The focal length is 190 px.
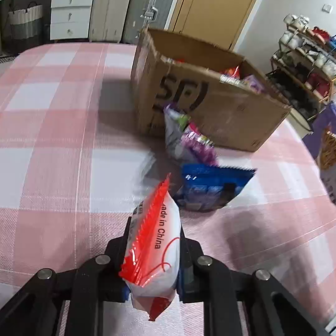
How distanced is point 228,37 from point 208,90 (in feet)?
11.126

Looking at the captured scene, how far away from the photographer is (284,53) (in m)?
1.785

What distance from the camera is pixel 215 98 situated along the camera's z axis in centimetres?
24.0

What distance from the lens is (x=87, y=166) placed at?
0.751 ft

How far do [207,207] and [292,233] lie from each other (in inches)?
7.13

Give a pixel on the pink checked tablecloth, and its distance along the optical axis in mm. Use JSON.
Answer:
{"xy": [34, 166], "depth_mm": 203}

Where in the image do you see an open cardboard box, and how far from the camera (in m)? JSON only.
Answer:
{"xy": [221, 110], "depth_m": 0.256}

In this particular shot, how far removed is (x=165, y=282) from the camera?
7.1cm

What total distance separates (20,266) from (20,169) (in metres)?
0.125

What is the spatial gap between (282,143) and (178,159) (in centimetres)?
34.2

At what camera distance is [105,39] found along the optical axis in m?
1.813

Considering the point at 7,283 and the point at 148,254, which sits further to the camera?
the point at 7,283

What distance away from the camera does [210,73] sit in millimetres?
210

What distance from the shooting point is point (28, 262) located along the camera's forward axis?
13.4cm

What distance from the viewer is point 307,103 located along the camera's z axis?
1.603 metres

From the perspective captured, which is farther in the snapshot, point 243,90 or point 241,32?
point 241,32

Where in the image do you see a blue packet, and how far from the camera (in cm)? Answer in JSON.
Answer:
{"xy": [206, 187], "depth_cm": 18.7}

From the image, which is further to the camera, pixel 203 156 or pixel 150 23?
pixel 150 23

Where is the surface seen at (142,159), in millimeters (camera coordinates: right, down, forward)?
(-35, -12, 263)

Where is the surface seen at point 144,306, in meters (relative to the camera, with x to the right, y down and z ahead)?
(-0.010, 0.067, 0.076)
